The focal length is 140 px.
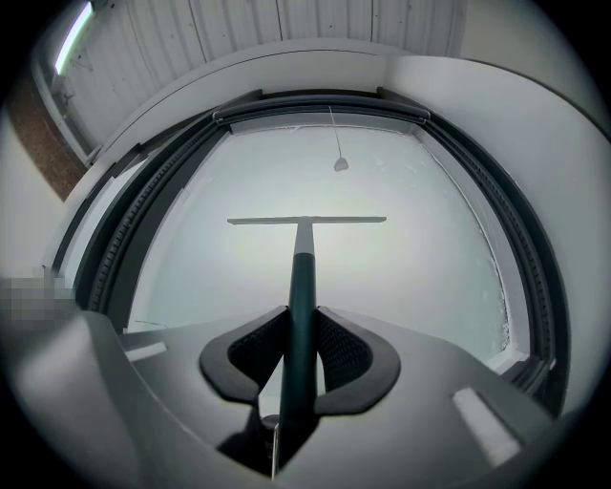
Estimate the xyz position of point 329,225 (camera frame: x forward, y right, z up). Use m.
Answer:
(0.231, 0.039, 0.025)

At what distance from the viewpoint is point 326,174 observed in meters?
0.300

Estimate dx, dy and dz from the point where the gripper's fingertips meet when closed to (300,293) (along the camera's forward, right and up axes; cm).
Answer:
(0.0, 0.3, 1.3)

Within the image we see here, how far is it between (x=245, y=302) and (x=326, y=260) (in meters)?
0.124

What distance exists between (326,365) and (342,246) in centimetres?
15.6

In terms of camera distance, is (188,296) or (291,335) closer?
(291,335)

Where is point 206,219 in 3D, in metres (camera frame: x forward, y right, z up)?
(0.257, -0.200, 0.044)

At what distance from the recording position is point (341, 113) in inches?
15.77

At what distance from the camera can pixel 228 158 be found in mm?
379

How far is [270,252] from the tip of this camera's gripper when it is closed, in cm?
12.1

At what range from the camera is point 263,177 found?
1.015ft

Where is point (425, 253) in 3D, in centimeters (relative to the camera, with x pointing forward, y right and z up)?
(19.5, 19.4, -2.0)

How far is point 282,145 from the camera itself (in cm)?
38.7

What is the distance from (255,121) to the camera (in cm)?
44.2

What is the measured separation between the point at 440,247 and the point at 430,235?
0.094 feet

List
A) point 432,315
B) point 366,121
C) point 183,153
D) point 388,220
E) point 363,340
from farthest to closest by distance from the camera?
1. point 366,121
2. point 183,153
3. point 388,220
4. point 432,315
5. point 363,340

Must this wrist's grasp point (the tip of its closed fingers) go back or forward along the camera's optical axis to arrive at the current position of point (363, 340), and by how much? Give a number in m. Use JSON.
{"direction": "back", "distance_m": 0.046}

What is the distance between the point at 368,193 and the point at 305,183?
0.130 metres

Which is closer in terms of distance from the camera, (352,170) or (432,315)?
(432,315)

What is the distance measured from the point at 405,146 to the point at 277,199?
459 mm

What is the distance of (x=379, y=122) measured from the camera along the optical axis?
0.414 m

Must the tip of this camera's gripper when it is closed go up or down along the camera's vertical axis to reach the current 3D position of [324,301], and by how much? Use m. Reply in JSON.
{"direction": "down", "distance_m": 0.023}

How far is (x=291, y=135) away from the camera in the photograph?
0.425 m

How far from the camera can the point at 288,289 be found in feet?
0.602

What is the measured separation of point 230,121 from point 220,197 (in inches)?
14.88

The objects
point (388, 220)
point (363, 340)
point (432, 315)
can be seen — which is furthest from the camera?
point (388, 220)

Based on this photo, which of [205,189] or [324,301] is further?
[205,189]
